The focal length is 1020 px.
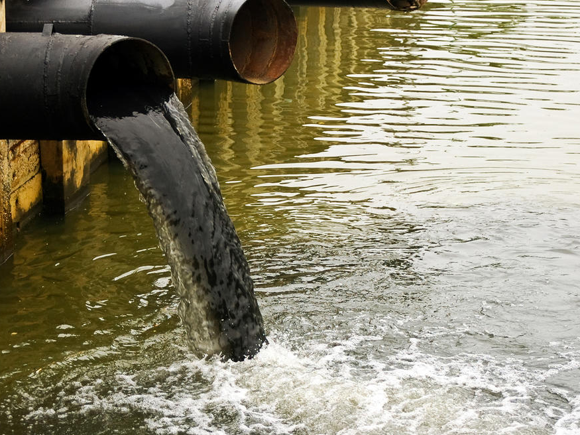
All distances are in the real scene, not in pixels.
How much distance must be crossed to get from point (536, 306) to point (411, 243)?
1.35 meters

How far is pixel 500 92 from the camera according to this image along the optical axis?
42.3 feet

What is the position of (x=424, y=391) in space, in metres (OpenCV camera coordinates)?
(0.71, 0.92, 5.44)

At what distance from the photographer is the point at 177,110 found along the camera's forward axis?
5992 mm

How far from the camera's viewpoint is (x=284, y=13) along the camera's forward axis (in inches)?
282

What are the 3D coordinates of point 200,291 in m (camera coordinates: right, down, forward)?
(-0.50, 0.41, 5.73)

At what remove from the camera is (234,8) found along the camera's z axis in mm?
6698

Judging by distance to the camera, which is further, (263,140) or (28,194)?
(263,140)

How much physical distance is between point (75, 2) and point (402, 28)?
11.5m

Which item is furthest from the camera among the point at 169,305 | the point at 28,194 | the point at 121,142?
the point at 28,194

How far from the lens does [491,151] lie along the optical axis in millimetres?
10315

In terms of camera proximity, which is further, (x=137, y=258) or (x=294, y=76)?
(x=294, y=76)

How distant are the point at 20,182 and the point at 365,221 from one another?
2719 millimetres

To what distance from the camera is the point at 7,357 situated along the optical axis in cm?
575

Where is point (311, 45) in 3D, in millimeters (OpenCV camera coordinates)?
(343, -2709, 16206)

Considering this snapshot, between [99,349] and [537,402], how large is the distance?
2.45 meters

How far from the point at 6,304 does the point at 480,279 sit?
316 centimetres

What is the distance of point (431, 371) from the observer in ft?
18.6

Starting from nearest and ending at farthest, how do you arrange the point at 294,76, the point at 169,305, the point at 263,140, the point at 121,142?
1. the point at 121,142
2. the point at 169,305
3. the point at 263,140
4. the point at 294,76

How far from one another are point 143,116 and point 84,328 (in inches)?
54.7

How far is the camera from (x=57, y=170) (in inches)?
319

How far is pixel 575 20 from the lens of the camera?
17.8m

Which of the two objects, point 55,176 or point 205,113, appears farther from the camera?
point 205,113
